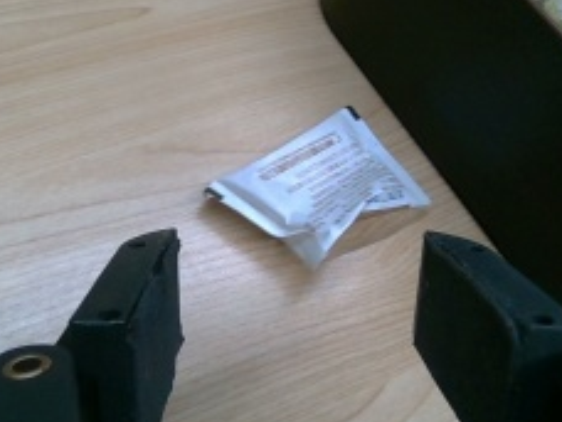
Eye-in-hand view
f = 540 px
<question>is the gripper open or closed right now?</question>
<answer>The gripper is open, with its fingers spread apart.</answer>
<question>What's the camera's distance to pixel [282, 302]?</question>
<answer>Maybe 6.1 inches.</answer>
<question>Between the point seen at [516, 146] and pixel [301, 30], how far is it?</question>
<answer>~3.7 inches</answer>
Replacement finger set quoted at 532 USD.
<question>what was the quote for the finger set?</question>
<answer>532 USD</answer>
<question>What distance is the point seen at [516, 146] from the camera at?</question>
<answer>Estimated at 6.4 inches.</answer>
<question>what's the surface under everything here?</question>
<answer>The things here are on a light wood-grain surface.</answer>
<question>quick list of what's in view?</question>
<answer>White printed packet, black object, gripper fingers, wood-grain surface</answer>
